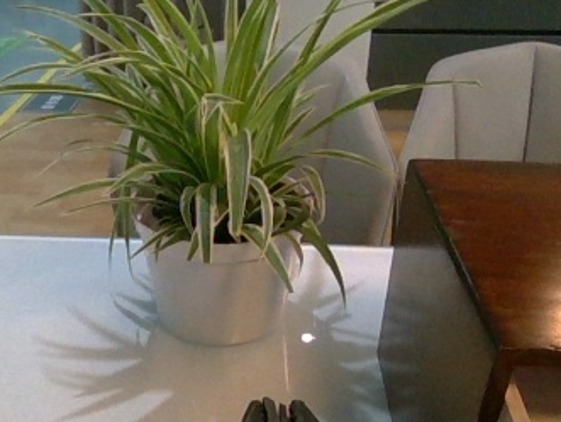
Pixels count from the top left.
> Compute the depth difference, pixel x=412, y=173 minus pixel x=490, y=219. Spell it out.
nine centimetres
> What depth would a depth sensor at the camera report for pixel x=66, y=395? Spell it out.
sixty centimetres
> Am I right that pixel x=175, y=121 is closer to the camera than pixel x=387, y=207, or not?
yes
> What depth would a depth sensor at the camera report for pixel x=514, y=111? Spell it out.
one hundred twenty centimetres
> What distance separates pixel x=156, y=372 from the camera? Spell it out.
sixty-four centimetres
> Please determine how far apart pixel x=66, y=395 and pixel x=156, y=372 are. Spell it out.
nine centimetres
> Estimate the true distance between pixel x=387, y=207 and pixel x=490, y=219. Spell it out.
sixty-one centimetres
